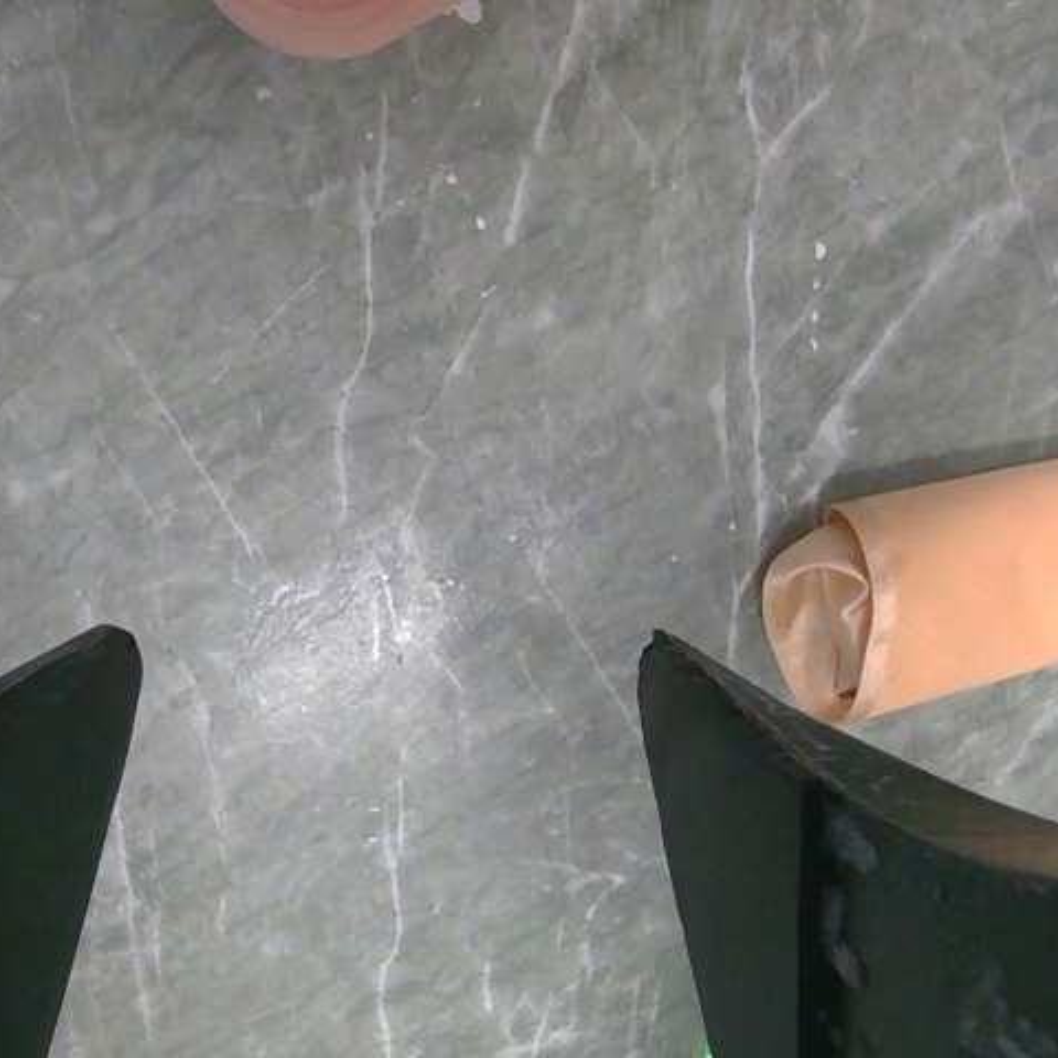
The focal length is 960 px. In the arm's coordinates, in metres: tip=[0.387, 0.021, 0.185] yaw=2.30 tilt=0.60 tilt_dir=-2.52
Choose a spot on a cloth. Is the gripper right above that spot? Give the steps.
Cloth: pixel (966, 578)
Going straight down, the gripper lands at: (371, 436)
Gap right in the picture ≈ 0.197 m
Gap up in the picture ≈ -0.043 m
Picture right, in the arm's axes = (cos(yaw), sin(yaw)) = (cos(2.30), sin(2.30)) = (-0.666, 0.746)
Picture up, in the arm's axes = (-sin(yaw), cos(yaw)) = (-0.746, -0.666)
Move = gap right × picture right + gap up × picture up = 0.197 × (-0.666, 0.746) + (-0.043) × (-0.746, -0.666) = (-0.099, 0.176) m
New position = tip + move = (0.387, 0.021) + (-0.099, 0.176) = (0.288, 0.197) m
Length of the move = √((-0.099)² + 0.176²) = 0.202 m
Lined up (within 0.02 m)? 0.202 ≥ 0.02, so no
